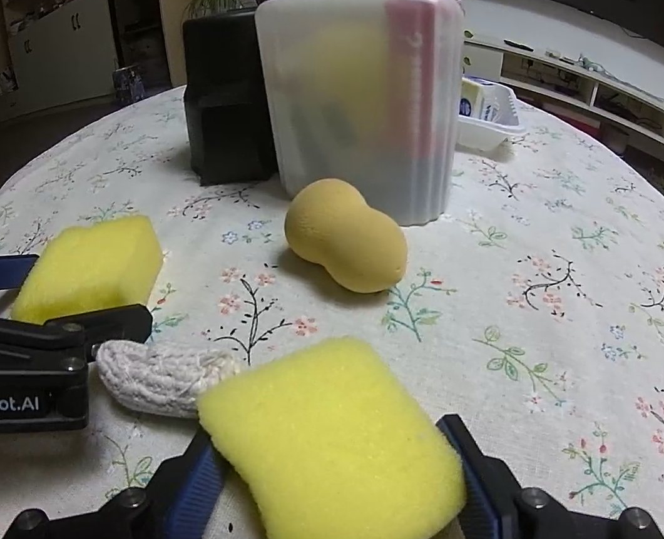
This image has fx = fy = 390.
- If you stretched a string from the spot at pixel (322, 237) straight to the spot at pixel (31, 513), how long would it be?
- 0.139 metres.
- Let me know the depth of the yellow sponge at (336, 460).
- 0.084 metres.
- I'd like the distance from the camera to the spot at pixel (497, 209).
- 0.223 metres.
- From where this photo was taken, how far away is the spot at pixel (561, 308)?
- 0.160 metres.
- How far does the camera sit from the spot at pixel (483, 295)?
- 0.166 metres.
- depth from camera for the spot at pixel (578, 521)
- 0.058 metres.
